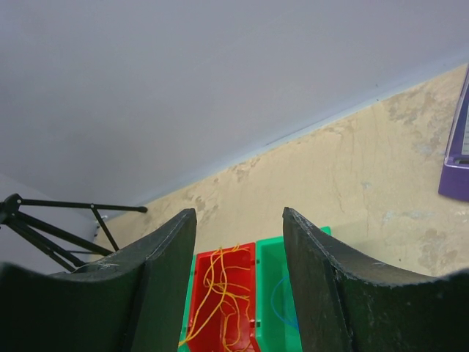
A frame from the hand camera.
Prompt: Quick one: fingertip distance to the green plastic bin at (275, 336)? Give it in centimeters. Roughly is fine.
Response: Estimated at 34 cm.

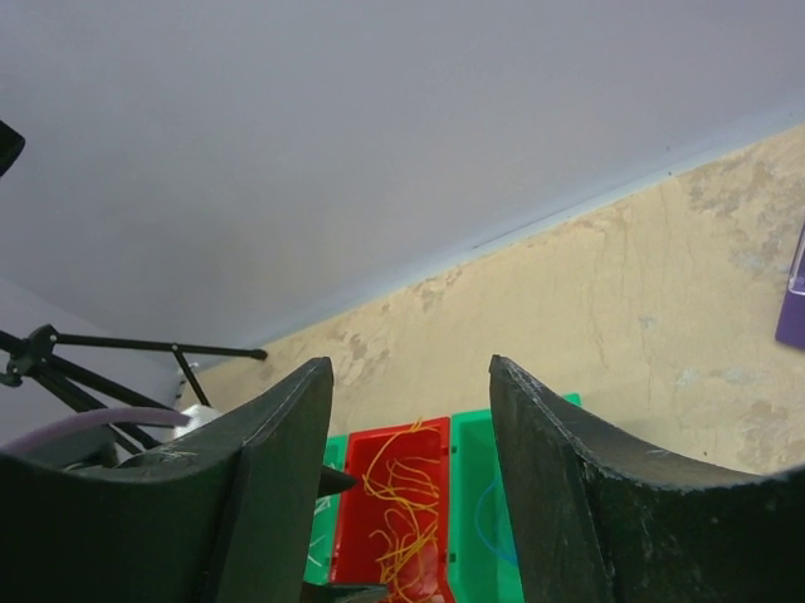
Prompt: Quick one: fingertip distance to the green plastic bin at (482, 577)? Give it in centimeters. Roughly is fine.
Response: Estimated at 33 cm.

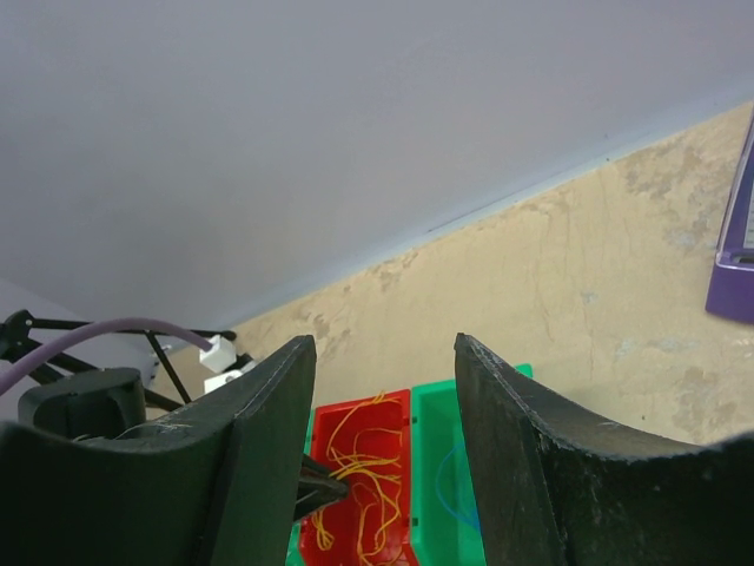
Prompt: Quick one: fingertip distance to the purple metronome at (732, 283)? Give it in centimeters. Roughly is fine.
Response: Estimated at 37 cm.

